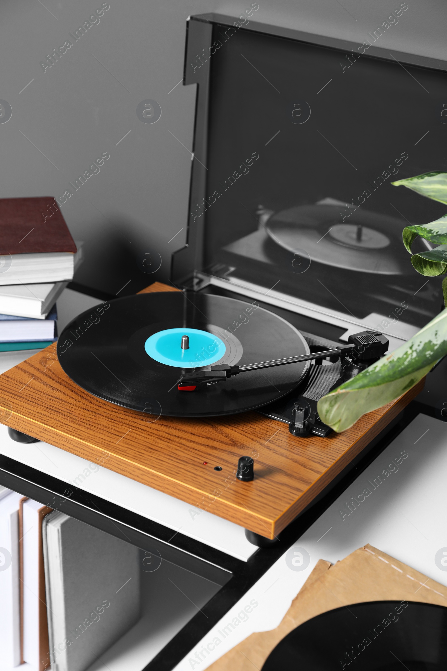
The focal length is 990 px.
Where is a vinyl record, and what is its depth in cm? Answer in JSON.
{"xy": [158, 358], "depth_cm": 116.5}
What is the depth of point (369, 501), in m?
1.109
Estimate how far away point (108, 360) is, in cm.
114.8
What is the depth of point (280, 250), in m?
1.415
